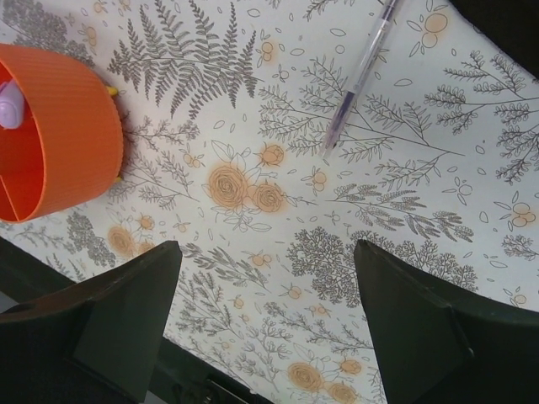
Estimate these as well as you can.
> what's the forward distance to the pen from the fingertips along the gripper's axis
[A] 8.9 centimeters
[B] 5.7 centimeters
[C] 3.7 centimeters
[D] 13.9 centimeters
[D] 13.9 centimeters
> does the gripper need to shift right to line up with the pen
[A] Yes
[B] No
[A] Yes
